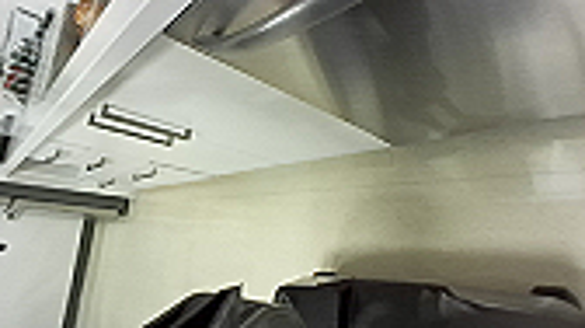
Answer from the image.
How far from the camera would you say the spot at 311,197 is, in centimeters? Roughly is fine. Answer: Close to 123 centimeters.
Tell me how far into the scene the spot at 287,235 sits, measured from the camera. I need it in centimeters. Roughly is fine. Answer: Close to 128 centimeters.
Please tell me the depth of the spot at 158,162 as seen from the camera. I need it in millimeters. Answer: Somewhere near 1361 millimeters.
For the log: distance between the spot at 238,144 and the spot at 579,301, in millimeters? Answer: Straight line: 934 millimeters.
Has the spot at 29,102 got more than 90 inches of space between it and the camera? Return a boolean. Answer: false
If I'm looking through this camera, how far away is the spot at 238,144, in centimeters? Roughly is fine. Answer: It's about 103 centimeters away.
